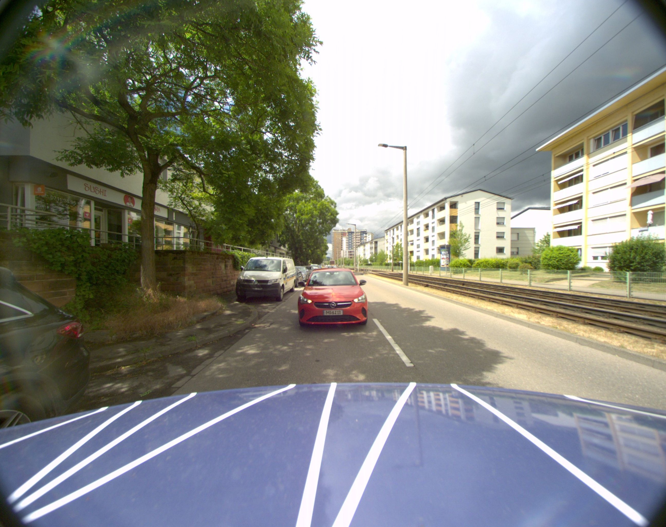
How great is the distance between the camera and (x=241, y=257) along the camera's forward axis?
40.3 ft

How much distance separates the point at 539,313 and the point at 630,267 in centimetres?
1114

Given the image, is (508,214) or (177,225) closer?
(177,225)

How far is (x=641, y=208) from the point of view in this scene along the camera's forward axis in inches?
725

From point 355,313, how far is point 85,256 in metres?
5.40

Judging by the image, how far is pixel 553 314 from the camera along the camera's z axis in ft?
23.9

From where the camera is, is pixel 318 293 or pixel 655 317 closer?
pixel 318 293

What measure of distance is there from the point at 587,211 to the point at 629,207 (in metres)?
3.71

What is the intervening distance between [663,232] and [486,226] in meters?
26.3

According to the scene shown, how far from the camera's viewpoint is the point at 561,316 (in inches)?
274

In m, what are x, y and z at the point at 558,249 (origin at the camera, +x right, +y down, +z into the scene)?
(20.43, -1.54, 21.27)

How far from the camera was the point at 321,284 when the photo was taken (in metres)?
8.27

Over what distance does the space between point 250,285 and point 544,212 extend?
5445 centimetres

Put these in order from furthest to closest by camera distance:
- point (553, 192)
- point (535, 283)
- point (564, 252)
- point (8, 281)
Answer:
point (553, 192), point (564, 252), point (535, 283), point (8, 281)

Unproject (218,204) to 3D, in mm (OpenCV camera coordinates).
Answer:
(-2385, -1268, 4819)

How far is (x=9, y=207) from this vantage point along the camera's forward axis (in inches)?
266

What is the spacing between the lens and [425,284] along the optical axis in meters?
17.1

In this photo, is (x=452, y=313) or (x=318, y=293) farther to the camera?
(x=452, y=313)

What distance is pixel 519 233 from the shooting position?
44335mm

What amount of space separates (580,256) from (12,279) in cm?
3584

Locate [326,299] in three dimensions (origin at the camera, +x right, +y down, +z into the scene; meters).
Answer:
(-0.17, 0.78, 5.43)

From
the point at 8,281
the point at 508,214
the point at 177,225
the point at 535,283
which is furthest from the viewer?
the point at 508,214

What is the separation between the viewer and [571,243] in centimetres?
2449
